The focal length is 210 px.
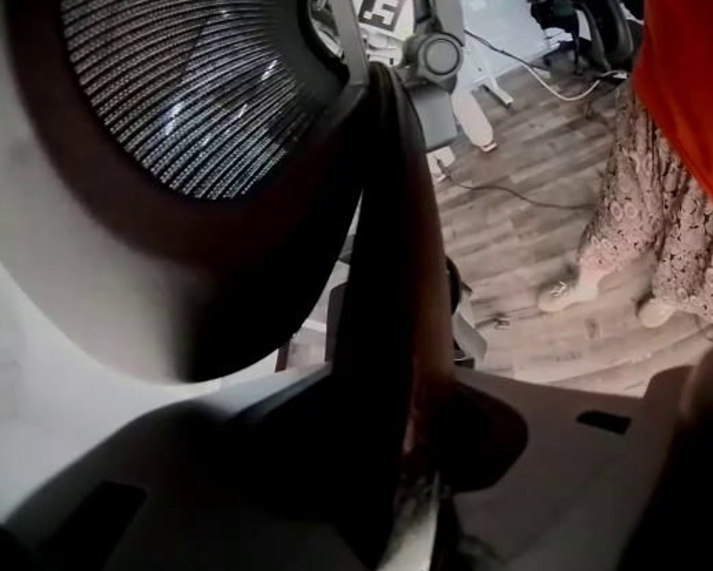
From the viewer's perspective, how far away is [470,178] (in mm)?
1115

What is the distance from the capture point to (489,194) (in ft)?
3.253

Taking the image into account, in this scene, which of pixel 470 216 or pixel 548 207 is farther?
pixel 470 216

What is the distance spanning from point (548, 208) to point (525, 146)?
0.510 metres

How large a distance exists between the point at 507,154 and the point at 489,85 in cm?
90.5

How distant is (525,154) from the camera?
2.835 ft

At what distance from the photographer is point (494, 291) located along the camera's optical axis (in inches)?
33.55

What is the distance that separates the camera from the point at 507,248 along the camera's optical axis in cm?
85.2

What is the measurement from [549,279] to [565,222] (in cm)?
30.0

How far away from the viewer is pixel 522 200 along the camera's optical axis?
0.839 meters

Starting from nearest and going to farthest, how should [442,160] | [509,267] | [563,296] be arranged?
[563,296], [509,267], [442,160]

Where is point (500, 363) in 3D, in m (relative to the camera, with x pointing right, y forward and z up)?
(0.603, 0.751, -0.349)

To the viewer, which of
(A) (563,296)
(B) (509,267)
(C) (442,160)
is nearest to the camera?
(A) (563,296)

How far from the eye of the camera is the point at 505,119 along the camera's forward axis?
1001mm

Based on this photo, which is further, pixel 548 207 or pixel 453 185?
pixel 453 185

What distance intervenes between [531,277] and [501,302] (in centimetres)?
17.7

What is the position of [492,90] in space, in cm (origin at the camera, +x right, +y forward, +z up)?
(110.7, 107.3, 161.1)

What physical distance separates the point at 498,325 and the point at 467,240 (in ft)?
1.603

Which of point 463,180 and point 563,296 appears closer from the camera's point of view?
point 563,296

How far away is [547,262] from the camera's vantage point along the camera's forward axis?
700 millimetres

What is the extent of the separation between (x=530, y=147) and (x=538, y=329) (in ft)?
3.513

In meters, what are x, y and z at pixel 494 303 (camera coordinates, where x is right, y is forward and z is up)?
(0.630, 0.838, -0.093)

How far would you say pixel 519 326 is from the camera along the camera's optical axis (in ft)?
2.402
